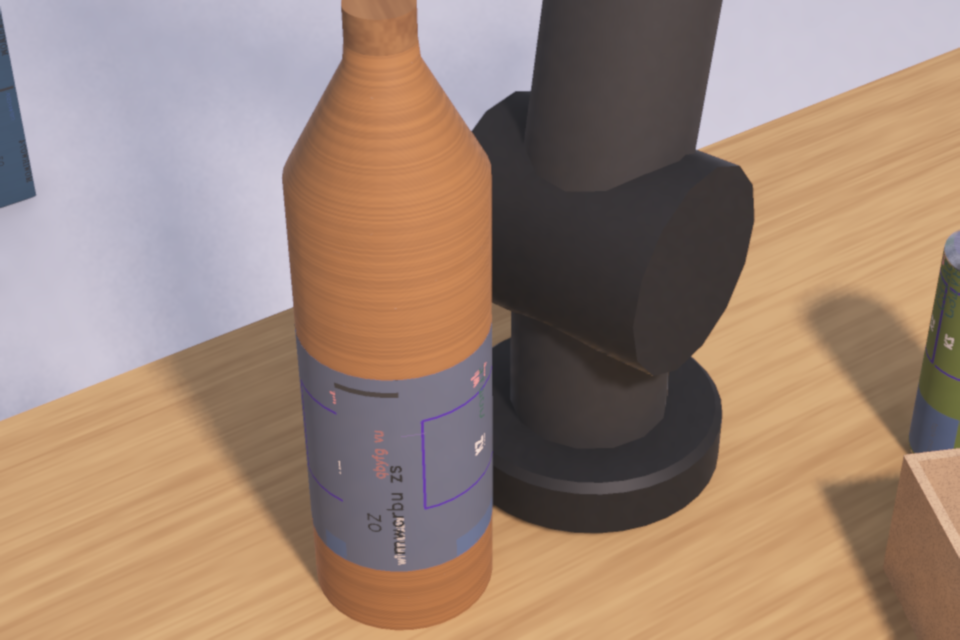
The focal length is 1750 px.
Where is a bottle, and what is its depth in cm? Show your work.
Location: (393, 330)
Edges: (294, 316), (491, 313)
Span in the image = √((491 − 294)² + (316 − 313)²) = 197 px
True span ≈ 8.5 cm
Depth = focal length × true span ÷ span in the image = 1750 × 8.5 ÷ 197 = 75.5 cm
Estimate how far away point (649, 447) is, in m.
0.891
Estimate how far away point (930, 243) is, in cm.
109.6
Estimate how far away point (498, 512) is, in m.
0.904
